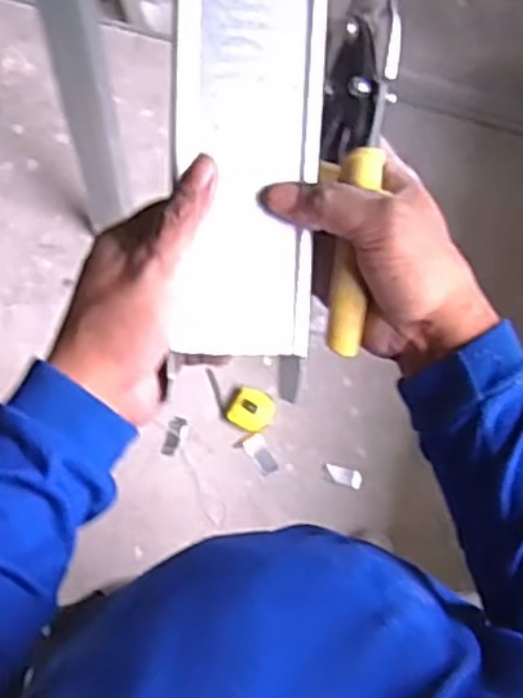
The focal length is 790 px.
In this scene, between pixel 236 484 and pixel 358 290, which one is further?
pixel 236 484

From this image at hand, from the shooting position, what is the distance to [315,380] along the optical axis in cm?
136.5

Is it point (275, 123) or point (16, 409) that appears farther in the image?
point (275, 123)

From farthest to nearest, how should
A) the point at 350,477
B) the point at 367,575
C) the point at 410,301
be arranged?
the point at 350,477, the point at 410,301, the point at 367,575

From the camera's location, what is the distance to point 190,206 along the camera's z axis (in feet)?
1.31

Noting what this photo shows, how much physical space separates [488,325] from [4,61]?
1.37m

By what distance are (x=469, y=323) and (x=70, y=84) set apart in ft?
2.85

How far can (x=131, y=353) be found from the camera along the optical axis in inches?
15.63

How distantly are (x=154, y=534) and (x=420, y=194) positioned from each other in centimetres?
104.2

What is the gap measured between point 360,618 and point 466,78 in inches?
55.67

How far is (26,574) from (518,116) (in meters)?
1.36

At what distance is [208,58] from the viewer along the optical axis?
0.42 meters

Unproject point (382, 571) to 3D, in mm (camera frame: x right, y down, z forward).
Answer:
(61, 113, 388)

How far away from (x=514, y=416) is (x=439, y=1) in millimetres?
1315

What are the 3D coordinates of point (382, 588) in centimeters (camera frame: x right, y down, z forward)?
(5.7, 11.4, 36.3)

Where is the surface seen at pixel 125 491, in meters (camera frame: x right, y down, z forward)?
(-0.229, 0.246, 1.362)

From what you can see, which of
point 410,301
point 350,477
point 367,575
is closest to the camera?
point 367,575

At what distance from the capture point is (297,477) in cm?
135.4

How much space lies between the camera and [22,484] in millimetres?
374

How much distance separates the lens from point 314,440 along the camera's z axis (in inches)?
53.53

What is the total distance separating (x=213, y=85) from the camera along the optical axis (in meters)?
0.42

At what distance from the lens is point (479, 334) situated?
0.41 metres
